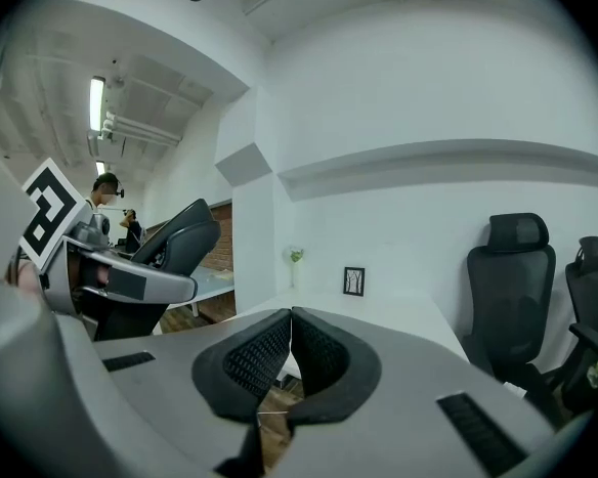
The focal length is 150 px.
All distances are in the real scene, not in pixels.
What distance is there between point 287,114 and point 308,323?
3.664 feet

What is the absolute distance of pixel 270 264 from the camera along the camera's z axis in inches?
34.27

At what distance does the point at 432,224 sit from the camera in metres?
0.62

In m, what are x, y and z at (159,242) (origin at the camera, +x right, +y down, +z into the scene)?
(-0.138, 0.005, 0.121)

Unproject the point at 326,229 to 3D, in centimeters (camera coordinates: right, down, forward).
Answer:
(16.0, -5.4, 89.9)

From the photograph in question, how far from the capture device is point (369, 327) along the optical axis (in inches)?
3.12

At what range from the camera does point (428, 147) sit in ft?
1.74

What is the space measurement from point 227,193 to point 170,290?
1242 mm

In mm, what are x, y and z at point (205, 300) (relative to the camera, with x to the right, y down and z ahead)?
(-1134, 761, 1649)

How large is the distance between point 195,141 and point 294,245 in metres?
1.95

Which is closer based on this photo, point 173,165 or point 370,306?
point 370,306

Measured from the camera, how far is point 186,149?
1.69 m

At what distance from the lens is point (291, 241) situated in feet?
3.21

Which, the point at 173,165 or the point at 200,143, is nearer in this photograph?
the point at 200,143

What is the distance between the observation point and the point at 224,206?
1.39 m

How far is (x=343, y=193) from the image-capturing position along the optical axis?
0.84 meters

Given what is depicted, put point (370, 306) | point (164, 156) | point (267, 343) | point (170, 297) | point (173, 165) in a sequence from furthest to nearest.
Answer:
point (164, 156) > point (173, 165) > point (370, 306) > point (170, 297) > point (267, 343)

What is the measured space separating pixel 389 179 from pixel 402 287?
56.0 centimetres

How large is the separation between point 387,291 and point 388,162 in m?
0.68

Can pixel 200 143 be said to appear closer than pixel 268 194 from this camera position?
No

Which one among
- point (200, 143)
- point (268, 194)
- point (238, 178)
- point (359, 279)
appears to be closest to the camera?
point (359, 279)

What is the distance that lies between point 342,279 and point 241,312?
0.75 meters

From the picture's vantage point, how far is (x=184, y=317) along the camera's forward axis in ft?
5.53
